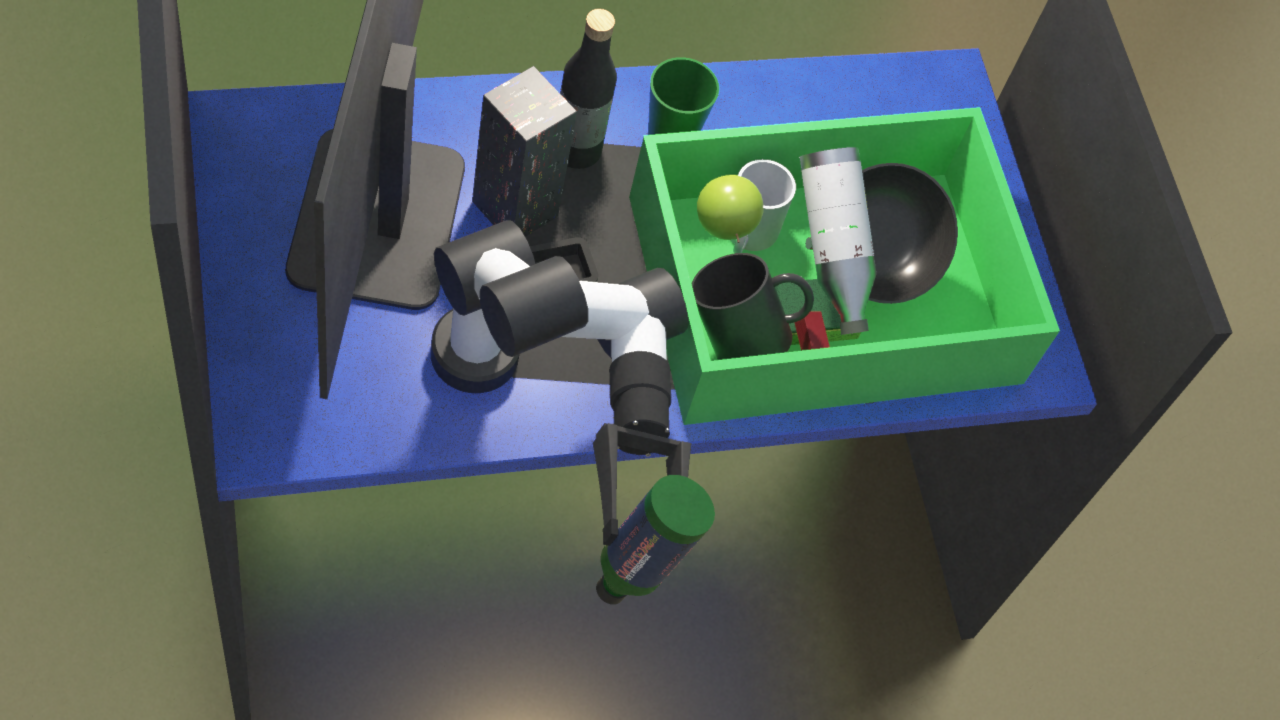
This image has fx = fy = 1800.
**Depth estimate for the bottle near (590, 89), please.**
~1.98 metres

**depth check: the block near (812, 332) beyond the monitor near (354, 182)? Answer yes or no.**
yes

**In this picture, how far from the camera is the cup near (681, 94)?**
~2.12 metres

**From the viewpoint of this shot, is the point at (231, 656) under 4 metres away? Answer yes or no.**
yes

